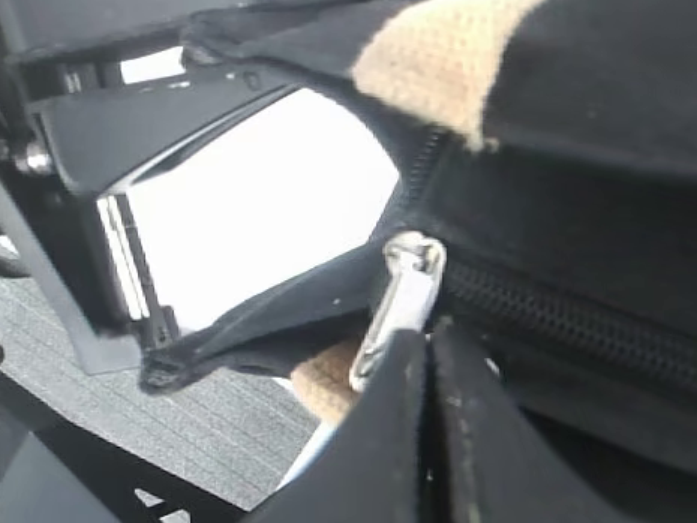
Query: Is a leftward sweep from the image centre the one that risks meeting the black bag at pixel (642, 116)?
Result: No.
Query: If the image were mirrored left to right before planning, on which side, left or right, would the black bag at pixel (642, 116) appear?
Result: Left.
